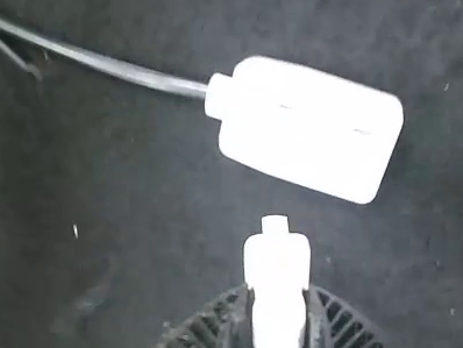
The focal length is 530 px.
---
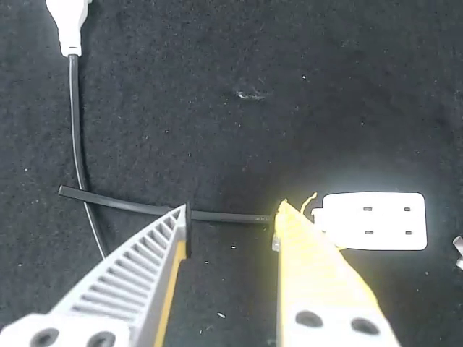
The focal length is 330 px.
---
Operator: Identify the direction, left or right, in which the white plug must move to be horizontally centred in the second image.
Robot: right
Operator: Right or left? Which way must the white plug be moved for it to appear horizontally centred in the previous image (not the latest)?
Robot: left
